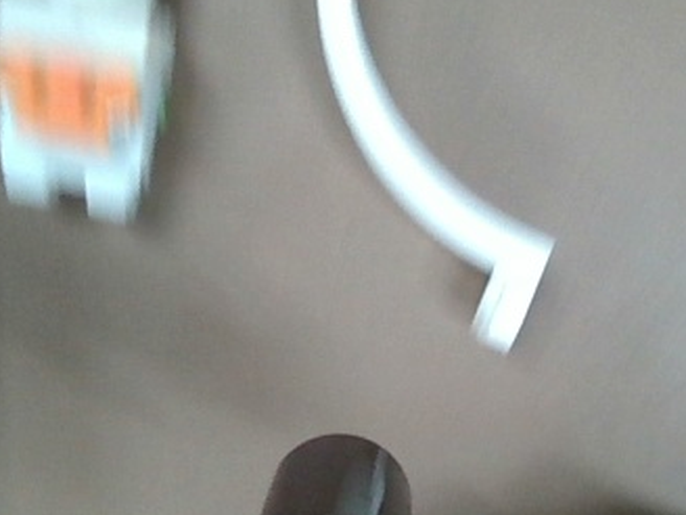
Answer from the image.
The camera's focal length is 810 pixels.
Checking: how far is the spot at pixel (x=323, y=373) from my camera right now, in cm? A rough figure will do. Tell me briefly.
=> Roughly 23 cm.
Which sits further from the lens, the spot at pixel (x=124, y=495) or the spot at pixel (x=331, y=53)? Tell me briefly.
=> Farther: the spot at pixel (x=124, y=495)
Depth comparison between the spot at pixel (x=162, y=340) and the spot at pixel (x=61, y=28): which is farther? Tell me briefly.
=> I think the spot at pixel (x=162, y=340).
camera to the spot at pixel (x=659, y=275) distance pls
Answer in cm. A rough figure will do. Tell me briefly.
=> About 23 cm.
